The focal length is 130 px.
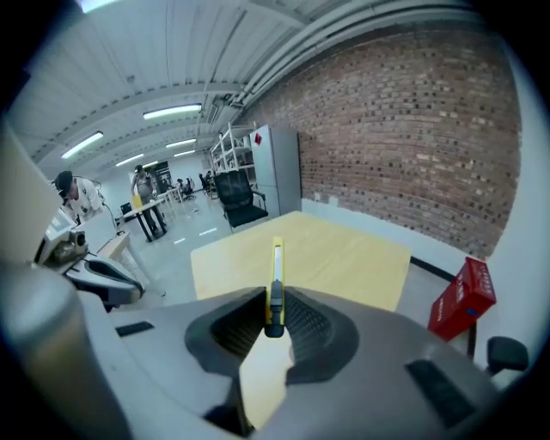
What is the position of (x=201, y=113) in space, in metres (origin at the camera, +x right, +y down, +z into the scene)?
(-2.006, -2.896, 2.550)

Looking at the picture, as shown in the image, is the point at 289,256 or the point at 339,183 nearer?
the point at 289,256

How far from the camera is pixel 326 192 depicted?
1.76 metres

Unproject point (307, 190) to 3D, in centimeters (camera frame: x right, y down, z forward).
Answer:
(48.9, -52.1, 206.1)

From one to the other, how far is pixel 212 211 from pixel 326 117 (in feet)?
10.49

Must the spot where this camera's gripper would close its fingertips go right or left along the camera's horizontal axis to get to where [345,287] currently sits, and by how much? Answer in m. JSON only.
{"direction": "right", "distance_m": 0.167}

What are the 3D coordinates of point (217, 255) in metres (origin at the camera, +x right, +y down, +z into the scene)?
(-0.213, 0.120, 0.435)

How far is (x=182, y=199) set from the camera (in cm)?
489.0

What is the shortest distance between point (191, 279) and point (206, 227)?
138.0 centimetres

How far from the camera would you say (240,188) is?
5.573 ft

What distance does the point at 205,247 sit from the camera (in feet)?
1.58

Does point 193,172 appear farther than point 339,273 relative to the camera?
Yes

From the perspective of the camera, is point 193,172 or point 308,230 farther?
point 193,172

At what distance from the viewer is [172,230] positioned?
2417 mm

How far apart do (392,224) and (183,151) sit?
6.39 metres

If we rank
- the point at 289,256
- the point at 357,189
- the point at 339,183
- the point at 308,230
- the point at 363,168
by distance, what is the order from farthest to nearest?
the point at 339,183
the point at 357,189
the point at 363,168
the point at 308,230
the point at 289,256

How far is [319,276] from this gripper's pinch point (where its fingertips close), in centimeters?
25.2

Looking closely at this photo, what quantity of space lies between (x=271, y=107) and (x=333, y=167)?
1654 mm

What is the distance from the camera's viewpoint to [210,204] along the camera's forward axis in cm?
384.6

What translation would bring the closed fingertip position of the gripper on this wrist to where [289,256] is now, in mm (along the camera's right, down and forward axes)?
(44, 55, 292)

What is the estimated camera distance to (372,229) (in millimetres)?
1378

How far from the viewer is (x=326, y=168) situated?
1.62 meters

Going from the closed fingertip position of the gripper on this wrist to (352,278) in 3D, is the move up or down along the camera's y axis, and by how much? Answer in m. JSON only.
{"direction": "down", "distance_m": 0.089}

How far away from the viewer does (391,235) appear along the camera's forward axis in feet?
3.92

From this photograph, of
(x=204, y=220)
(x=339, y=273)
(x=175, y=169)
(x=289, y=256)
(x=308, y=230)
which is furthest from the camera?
(x=175, y=169)

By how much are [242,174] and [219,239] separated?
1071 mm

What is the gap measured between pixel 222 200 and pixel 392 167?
6.474 feet
